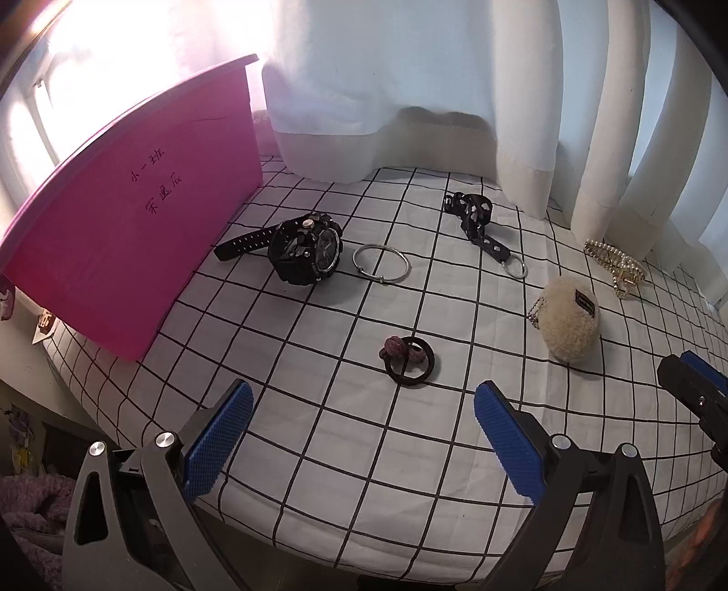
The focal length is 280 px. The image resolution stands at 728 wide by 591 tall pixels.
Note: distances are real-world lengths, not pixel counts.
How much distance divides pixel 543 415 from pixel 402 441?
112 millimetres

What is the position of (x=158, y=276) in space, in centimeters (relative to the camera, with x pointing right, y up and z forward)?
(-19.4, 2.6, 20.9)

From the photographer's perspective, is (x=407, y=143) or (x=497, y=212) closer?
(x=497, y=212)

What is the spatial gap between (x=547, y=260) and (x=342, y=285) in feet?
0.708

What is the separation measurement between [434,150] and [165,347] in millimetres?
393

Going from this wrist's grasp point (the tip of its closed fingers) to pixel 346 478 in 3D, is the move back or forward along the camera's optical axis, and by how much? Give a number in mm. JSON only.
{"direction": "forward", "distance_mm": 28}

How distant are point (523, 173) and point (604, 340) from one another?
0.196m

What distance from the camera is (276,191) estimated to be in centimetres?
33.3

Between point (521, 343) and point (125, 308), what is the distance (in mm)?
339

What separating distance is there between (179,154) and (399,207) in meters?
0.237

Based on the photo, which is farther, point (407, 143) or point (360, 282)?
point (407, 143)

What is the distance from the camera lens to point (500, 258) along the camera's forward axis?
246mm

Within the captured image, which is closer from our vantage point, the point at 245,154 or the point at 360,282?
the point at 360,282

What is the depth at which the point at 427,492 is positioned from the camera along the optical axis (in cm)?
15.0

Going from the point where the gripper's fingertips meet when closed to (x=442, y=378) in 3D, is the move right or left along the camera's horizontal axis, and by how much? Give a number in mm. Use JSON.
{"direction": "right", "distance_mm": 58}

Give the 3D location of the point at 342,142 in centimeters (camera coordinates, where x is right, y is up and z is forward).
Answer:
(-2.6, 19.2, 29.1)

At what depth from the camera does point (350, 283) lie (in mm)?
245

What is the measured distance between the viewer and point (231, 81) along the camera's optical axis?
0.647ft

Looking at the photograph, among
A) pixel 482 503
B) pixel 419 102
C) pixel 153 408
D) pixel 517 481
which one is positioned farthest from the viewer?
pixel 419 102

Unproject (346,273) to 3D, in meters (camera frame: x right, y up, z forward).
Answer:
(-0.016, 0.027, 0.251)

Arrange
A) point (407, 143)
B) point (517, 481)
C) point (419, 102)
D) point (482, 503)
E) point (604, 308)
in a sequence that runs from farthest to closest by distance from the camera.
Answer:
point (407, 143) > point (419, 102) > point (604, 308) > point (482, 503) > point (517, 481)

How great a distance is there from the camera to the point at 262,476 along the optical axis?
15.8 centimetres

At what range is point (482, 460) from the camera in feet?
0.519

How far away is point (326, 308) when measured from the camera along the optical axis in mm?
232

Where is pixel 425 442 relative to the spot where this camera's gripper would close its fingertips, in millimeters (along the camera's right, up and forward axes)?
(41, -59, 39)

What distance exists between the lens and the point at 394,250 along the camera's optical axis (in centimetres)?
26.1

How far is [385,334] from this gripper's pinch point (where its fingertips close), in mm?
88
